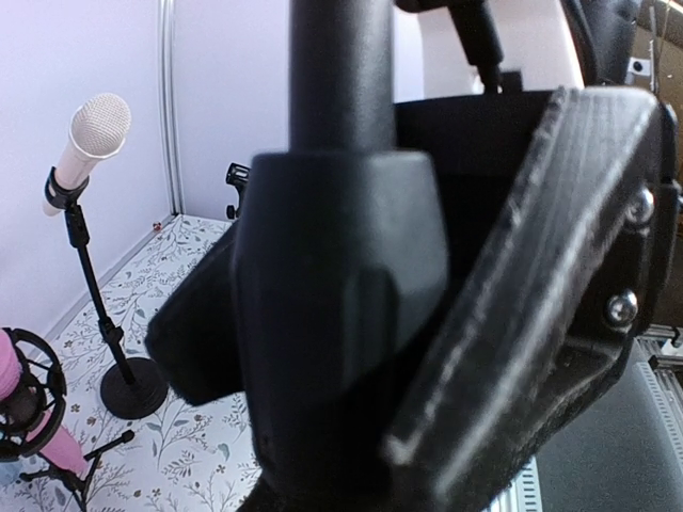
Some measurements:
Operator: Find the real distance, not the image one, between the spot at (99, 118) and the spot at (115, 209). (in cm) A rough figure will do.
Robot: 60
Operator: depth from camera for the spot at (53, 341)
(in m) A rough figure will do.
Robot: 0.51
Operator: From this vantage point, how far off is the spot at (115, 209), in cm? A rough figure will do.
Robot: 72
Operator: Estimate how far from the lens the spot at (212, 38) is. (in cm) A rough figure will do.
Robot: 72
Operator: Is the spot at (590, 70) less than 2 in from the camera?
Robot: no
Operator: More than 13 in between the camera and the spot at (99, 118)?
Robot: no
